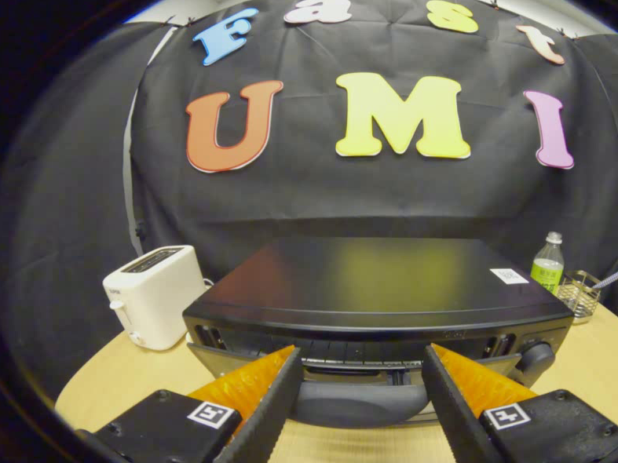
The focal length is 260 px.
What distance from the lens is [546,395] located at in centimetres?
4.0

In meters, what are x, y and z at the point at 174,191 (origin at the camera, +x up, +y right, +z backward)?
(0.145, -0.412, -0.694)

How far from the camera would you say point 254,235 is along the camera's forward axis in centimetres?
66.0

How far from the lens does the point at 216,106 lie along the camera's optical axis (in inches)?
25.08

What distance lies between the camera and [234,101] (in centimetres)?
62.8

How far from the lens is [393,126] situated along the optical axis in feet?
1.82

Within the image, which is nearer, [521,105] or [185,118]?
[521,105]

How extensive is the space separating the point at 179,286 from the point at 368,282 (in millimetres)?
380

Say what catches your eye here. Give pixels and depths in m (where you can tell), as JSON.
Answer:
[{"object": "white toaster", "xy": [154, 295], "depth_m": 0.364}, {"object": "grey door handle", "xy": [360, 403], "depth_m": 0.103}, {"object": "wooden desk", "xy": [612, 367]}, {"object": "toaster oven", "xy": [376, 285], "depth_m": 0.207}, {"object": "green bottle", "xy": [548, 265], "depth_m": 0.276}]

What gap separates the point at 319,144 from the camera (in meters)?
0.59

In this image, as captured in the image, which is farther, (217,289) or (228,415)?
(217,289)

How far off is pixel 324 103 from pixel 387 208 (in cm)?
35.3

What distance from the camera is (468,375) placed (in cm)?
8.1

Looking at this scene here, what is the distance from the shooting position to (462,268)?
0.722 ft

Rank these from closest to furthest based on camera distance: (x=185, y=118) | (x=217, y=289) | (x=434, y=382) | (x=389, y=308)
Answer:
1. (x=434, y=382)
2. (x=389, y=308)
3. (x=217, y=289)
4. (x=185, y=118)

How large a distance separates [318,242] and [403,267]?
0.473 feet

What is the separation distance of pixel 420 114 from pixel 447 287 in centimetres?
54.9

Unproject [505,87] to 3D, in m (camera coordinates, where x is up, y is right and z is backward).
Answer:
(0.517, 0.511, -0.459)
